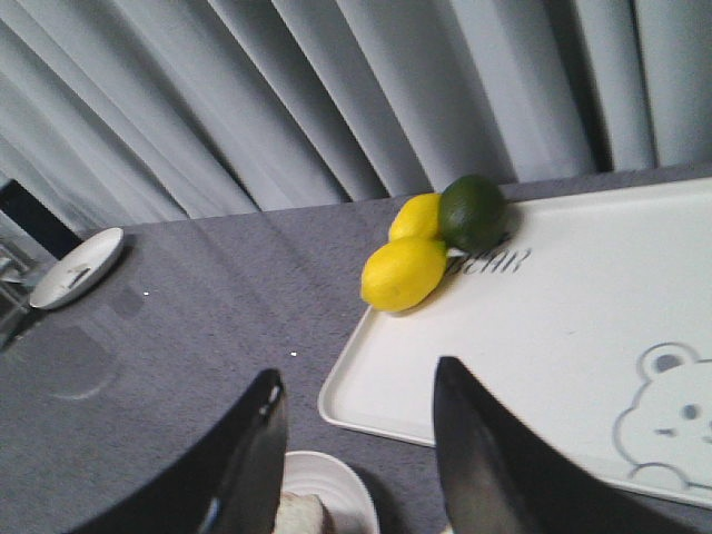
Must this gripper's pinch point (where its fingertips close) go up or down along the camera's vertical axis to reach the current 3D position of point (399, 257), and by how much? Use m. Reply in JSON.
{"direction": "up", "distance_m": 0.029}

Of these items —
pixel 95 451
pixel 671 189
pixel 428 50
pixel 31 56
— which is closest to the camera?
pixel 671 189

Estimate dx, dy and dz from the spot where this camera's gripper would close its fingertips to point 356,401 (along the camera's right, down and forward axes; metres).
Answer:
(0.000, 0.096, 0.361)

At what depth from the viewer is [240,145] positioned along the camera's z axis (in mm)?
792

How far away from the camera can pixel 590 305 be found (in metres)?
0.43

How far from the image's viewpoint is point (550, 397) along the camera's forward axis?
1.270 ft

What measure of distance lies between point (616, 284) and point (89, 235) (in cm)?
121.0

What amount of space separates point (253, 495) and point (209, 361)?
58.6 cm

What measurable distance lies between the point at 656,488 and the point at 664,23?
1.080ft

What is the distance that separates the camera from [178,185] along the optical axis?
96.0 cm

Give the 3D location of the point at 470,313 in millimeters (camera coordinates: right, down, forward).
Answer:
(104, 52, 485)

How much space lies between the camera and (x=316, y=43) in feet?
2.01

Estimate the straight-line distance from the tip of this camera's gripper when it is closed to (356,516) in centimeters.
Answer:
30.9

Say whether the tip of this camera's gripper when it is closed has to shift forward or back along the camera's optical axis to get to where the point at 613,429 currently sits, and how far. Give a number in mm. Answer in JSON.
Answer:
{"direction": "forward", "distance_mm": 233}

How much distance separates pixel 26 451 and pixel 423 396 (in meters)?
0.56

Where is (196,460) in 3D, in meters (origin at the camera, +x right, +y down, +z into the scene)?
(-0.022, 0.029, 0.079)

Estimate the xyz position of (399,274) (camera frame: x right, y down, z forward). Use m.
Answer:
(0.043, 0.018, 0.500)

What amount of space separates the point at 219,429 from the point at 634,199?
1.576ft

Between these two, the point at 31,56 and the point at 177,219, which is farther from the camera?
the point at 177,219

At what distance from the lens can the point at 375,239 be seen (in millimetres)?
653

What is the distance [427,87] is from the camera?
59.0cm

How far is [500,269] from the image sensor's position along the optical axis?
50.6 cm

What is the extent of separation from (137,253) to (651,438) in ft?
3.07

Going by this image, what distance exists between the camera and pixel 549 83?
503mm

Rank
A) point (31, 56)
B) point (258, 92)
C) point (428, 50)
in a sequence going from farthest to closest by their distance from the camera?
point (31, 56) → point (258, 92) → point (428, 50)

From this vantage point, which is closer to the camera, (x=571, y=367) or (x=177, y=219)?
(x=571, y=367)

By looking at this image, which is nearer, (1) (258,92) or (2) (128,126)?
(1) (258,92)
